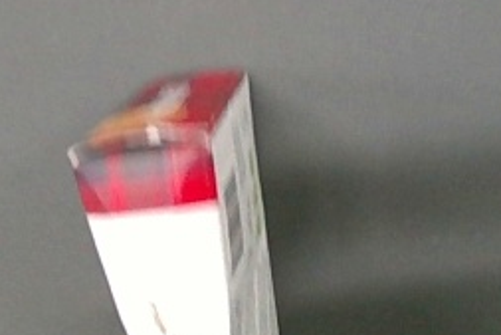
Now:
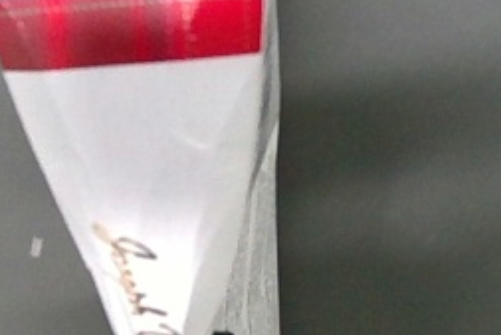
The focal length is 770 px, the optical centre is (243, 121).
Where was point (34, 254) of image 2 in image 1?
hidden
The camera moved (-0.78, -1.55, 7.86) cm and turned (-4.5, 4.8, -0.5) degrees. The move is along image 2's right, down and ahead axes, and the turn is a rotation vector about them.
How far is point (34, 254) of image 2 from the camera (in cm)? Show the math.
Same point in image 1: hidden, so can't triangulate
Depth by eye: about 24.9 cm
